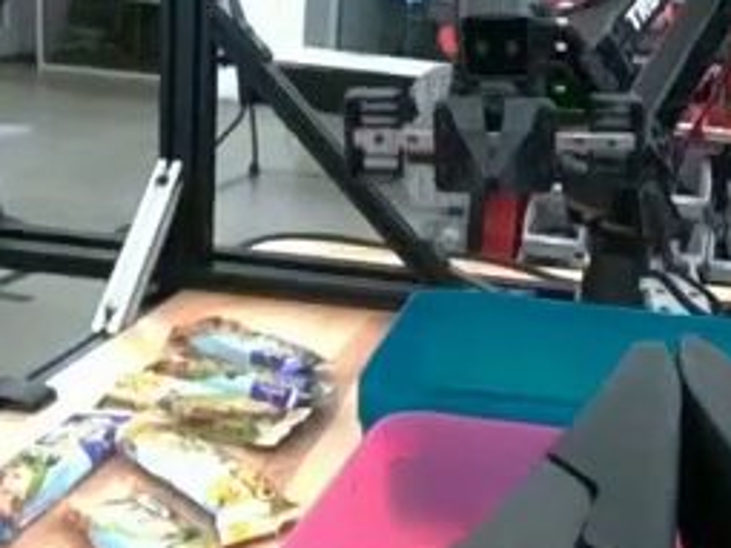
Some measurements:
Operator: Which sits further from the lens, the surface at (348, 262) or the surface at (723, 104)?
[A] the surface at (723, 104) [B] the surface at (348, 262)
Robot: A
Operator: Quick check: how far is the surface at (290, 489) from the surface at (723, 104)?
[A] 6.051 metres [B] 3.505 metres [C] 2.030 metres
Robot: C
Operator: the camera and the surface at (388, 520) more than 0.64 metres apart?
[A] No [B] Yes
Robot: A
Operator: Is the gap between the camera and the surface at (655, 213) smaller than 0.5 metres?
[A] Yes [B] No
Robot: B
Operator: Report the depth value at the surface at (290, 489).
[A] 0.521 metres [B] 0.248 metres
Robot: A
